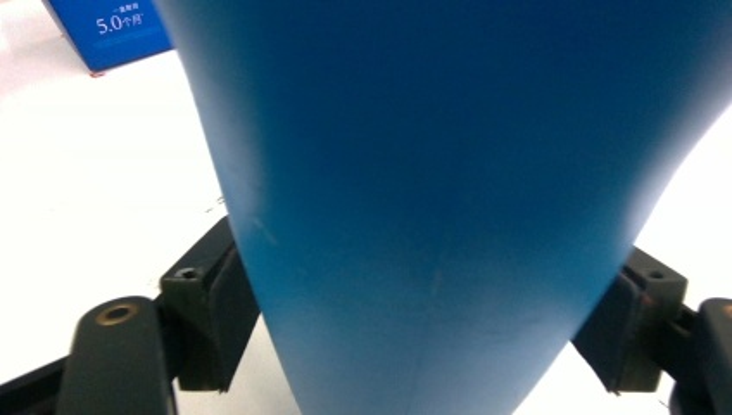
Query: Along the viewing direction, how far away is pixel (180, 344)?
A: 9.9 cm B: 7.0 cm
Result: B: 7.0 cm
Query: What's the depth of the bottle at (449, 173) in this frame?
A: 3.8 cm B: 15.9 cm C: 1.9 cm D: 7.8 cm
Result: A: 3.8 cm
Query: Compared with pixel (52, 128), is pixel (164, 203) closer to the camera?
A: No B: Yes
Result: B: Yes
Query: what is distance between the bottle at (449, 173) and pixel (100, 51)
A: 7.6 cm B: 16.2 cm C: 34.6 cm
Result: C: 34.6 cm
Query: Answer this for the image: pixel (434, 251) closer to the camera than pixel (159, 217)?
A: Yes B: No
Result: A: Yes
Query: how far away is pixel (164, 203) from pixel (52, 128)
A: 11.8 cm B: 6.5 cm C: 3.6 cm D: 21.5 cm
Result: A: 11.8 cm
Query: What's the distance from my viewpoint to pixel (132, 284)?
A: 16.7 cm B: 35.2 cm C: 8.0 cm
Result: A: 16.7 cm
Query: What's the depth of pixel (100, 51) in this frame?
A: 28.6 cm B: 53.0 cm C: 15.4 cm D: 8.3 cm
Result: A: 28.6 cm
